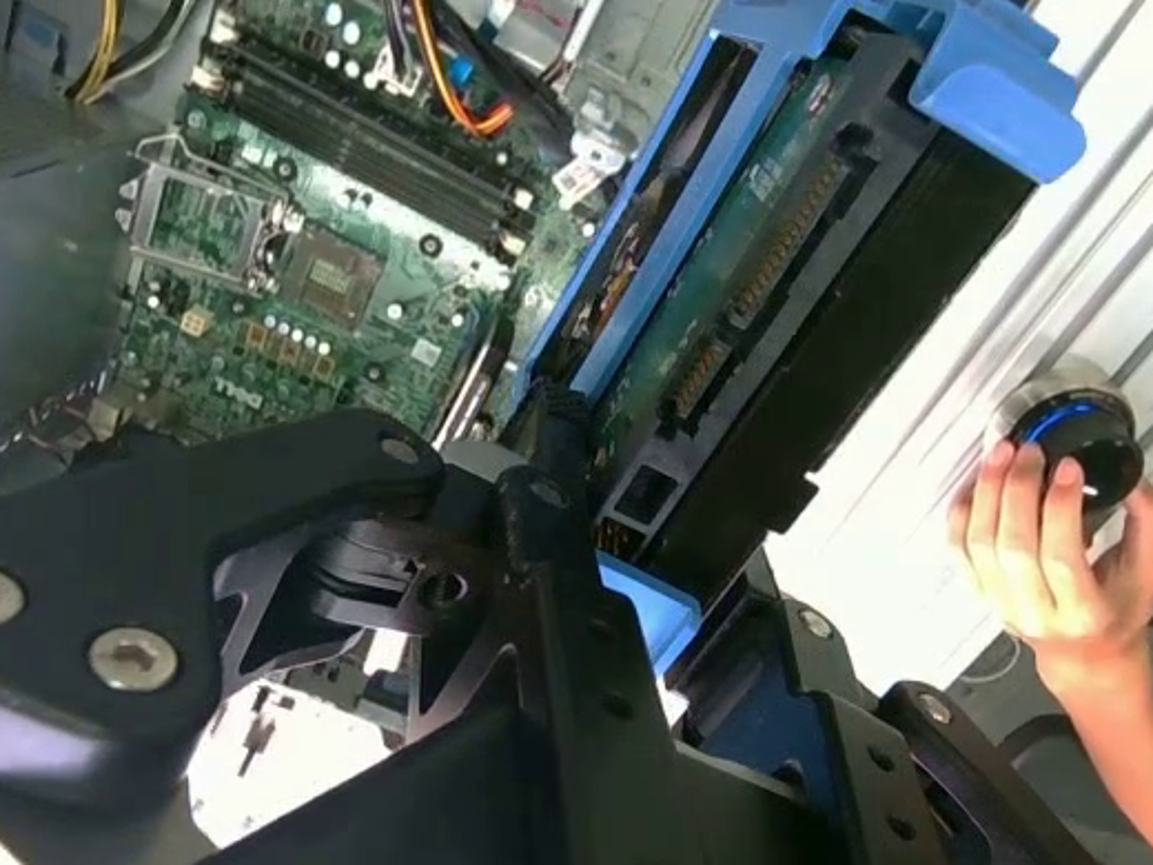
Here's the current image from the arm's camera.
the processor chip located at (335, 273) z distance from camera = 43.1 cm
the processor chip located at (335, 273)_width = 4.1 cm
